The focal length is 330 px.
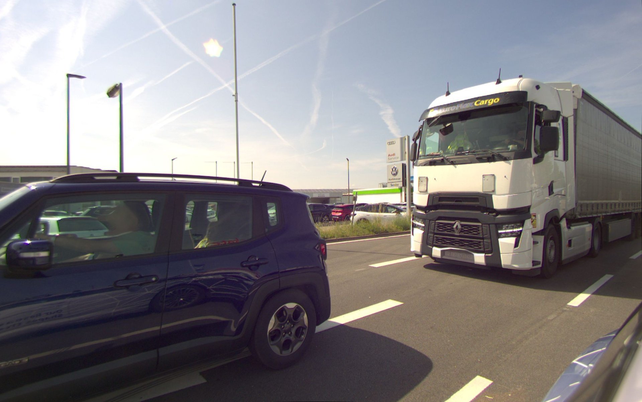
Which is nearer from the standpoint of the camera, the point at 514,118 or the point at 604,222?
the point at 514,118

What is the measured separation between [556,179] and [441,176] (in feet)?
6.91

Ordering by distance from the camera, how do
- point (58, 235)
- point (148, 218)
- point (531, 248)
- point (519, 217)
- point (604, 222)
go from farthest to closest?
point (604, 222), point (531, 248), point (519, 217), point (148, 218), point (58, 235)

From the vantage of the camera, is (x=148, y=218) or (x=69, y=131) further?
(x=69, y=131)

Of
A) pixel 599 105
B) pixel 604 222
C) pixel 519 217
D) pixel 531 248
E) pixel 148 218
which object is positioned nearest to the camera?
pixel 148 218

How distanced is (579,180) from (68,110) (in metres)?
20.5

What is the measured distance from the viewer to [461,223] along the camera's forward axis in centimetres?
647

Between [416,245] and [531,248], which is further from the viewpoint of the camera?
[416,245]

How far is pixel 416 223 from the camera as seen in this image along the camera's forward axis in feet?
24.1

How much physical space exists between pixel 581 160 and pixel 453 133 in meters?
2.79

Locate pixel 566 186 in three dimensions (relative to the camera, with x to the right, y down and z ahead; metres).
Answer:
(5.20, -0.22, 6.91)

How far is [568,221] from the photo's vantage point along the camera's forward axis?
8.18 m

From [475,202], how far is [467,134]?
2853 mm

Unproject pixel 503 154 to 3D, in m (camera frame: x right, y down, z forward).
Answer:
(3.28, -0.72, 5.84)

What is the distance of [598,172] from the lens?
8.42 metres

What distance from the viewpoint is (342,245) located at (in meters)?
10.6

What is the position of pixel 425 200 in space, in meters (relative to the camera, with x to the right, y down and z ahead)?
(2.33, 0.07, 7.10)

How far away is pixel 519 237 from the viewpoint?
18.9 feet

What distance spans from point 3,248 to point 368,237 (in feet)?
37.9

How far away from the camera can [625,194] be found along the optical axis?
415 inches

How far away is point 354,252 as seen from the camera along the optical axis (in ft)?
30.1

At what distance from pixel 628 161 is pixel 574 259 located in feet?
21.0

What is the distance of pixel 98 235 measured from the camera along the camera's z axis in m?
2.37
